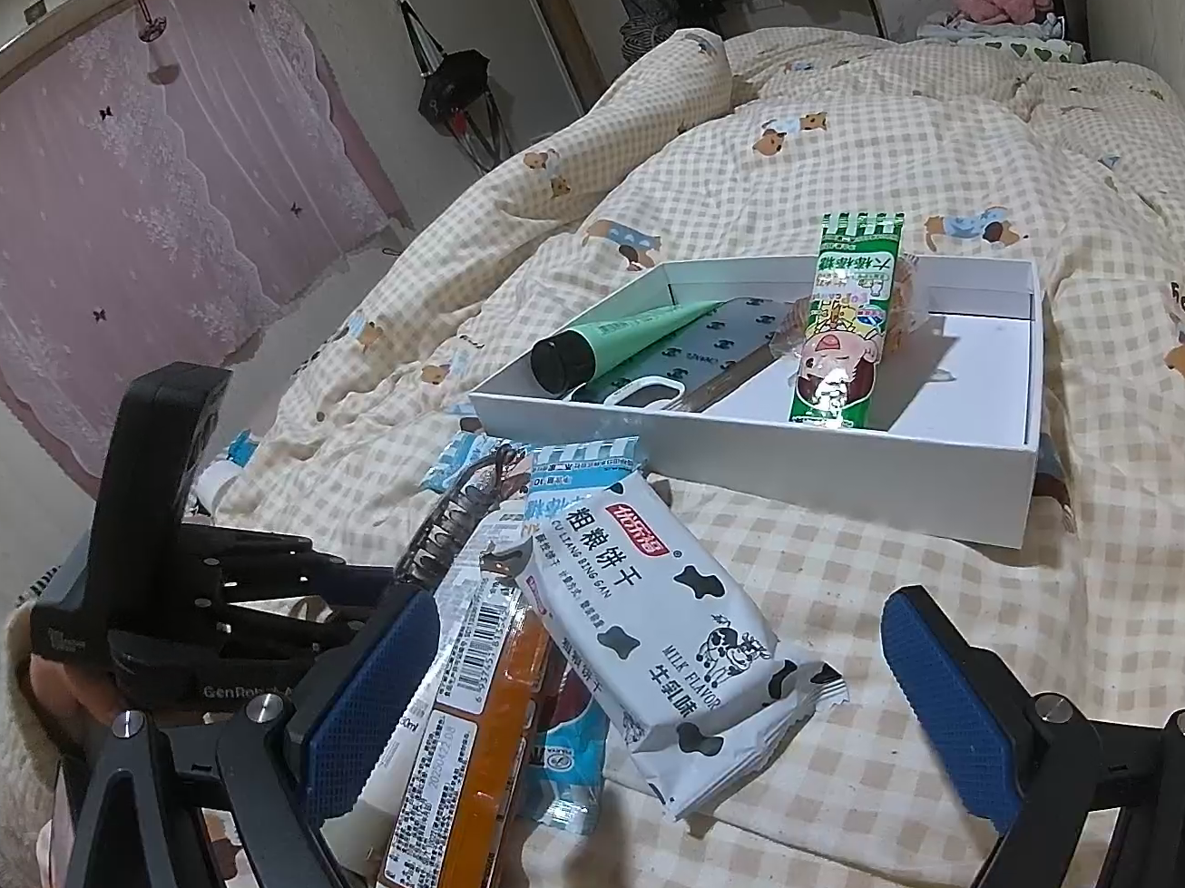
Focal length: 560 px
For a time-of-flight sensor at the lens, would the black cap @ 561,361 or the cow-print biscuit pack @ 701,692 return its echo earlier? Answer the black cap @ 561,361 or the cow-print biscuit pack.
The cow-print biscuit pack
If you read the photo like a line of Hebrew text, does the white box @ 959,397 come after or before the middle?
Before
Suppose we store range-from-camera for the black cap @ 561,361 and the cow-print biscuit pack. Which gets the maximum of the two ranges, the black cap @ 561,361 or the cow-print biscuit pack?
The black cap
